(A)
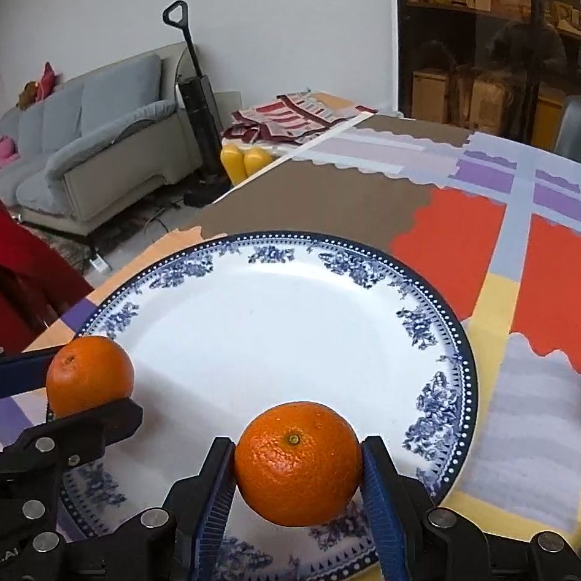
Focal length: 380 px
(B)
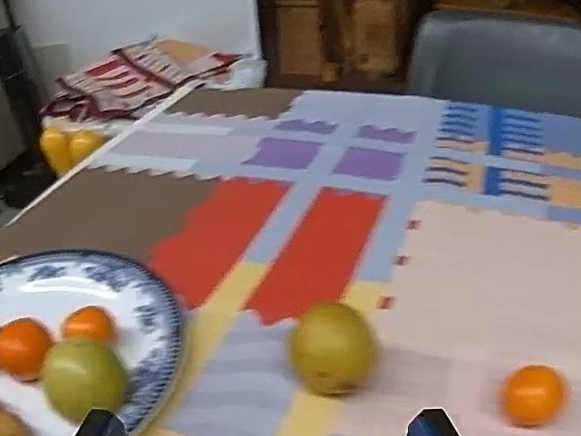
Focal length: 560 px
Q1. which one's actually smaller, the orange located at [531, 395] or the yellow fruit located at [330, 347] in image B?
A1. The orange.

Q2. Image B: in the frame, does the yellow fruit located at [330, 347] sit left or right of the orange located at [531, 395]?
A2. Left.

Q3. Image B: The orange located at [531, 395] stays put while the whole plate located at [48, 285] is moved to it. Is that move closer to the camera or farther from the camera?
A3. Closer.

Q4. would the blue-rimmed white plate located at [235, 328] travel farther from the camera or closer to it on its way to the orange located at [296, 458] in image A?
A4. Closer.

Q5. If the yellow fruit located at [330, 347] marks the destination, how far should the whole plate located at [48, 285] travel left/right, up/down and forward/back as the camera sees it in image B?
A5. 19.4 cm to the right, 2.7 cm down, 11.5 cm back.

